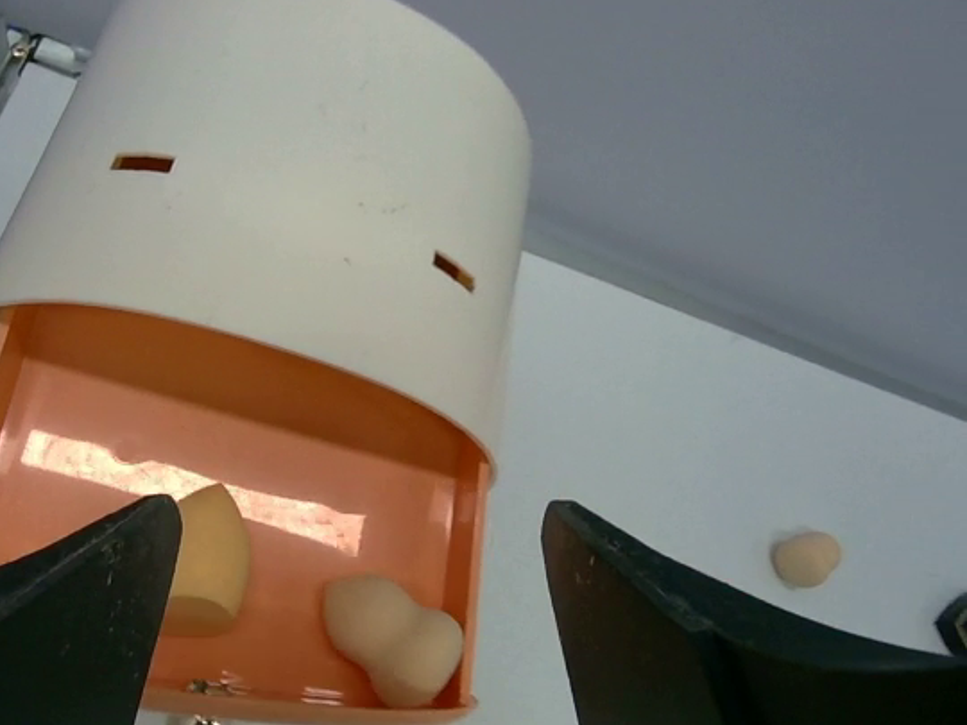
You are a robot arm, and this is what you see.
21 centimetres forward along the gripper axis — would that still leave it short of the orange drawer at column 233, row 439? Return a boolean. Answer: false
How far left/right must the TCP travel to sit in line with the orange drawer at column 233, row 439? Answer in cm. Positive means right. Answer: -5.6
